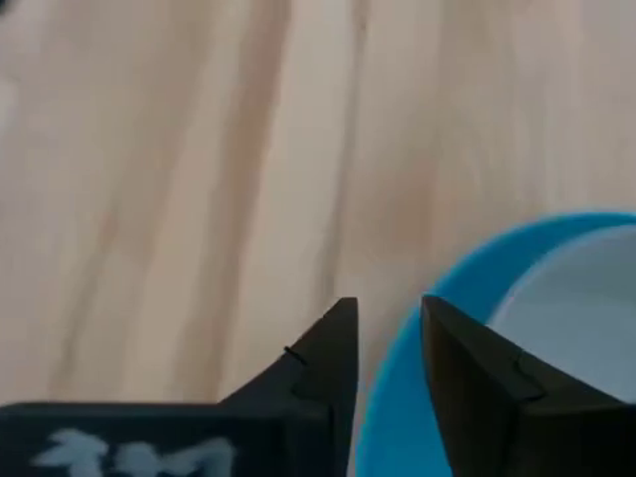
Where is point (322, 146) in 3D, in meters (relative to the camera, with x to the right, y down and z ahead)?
(0.003, -0.050, 0.235)

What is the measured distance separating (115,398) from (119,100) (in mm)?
154

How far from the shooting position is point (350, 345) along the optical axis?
0.261 ft

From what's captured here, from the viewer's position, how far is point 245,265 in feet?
0.71

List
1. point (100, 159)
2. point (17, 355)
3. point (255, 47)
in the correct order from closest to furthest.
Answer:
point (17, 355)
point (100, 159)
point (255, 47)

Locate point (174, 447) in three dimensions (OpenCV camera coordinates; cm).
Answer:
(-1.2, 1.7, 3.6)

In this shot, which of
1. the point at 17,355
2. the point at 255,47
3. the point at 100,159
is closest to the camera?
the point at 17,355

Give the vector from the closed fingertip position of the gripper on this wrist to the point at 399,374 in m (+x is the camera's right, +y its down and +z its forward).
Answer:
(0.015, 0.036, 0.064)

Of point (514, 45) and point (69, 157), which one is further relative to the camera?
point (514, 45)

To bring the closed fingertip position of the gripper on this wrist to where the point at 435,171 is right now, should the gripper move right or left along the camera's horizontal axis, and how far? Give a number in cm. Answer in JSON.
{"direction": "right", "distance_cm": 4.7}

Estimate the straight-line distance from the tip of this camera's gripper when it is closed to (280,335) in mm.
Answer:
108

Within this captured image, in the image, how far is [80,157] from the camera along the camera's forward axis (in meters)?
0.23

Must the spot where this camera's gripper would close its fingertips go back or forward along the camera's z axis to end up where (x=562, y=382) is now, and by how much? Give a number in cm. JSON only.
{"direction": "back", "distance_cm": 4.8}

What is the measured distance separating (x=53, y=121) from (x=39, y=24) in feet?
0.21

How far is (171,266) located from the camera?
21.4cm

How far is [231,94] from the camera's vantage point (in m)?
0.24

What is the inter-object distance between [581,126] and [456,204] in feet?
0.31

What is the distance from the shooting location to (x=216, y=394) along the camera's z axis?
0.648 feet

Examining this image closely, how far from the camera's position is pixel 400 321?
20.9cm

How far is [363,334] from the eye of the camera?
0.679ft

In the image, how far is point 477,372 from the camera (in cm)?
6.7

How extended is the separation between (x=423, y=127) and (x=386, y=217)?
5.9 centimetres

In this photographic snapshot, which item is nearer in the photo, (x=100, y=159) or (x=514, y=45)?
(x=100, y=159)

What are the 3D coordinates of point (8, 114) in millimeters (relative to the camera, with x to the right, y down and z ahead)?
(-163, -65, 235)

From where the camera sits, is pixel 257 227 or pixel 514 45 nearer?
pixel 257 227

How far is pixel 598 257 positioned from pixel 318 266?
0.13m

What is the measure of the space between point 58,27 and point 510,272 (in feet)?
0.92
